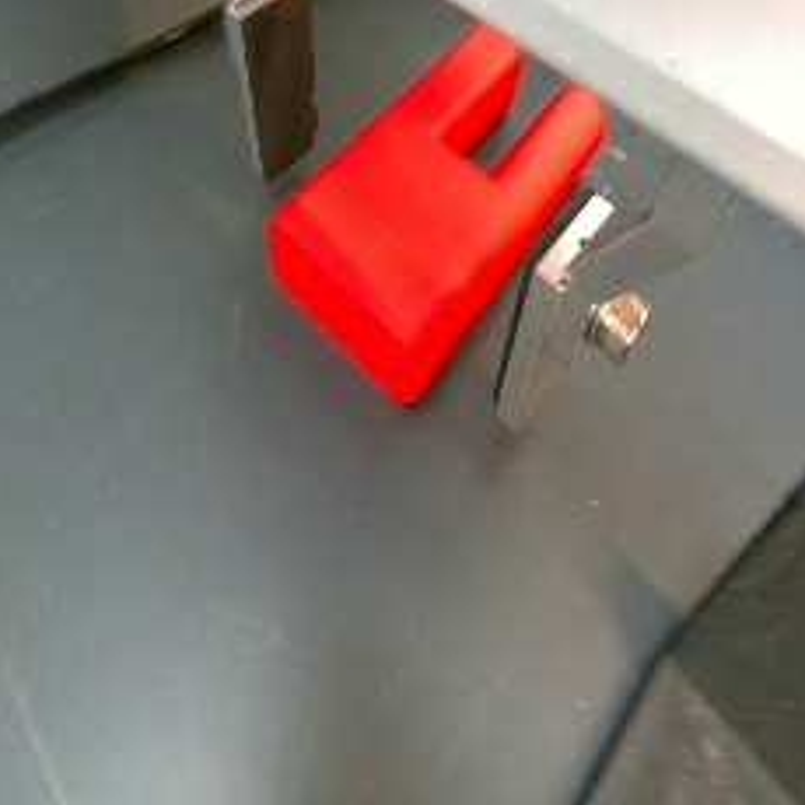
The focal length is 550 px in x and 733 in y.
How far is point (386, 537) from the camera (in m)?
0.126
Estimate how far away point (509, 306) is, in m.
0.158
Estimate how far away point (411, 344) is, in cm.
12.7
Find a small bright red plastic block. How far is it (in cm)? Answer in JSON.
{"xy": [400, 239], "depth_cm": 14.0}
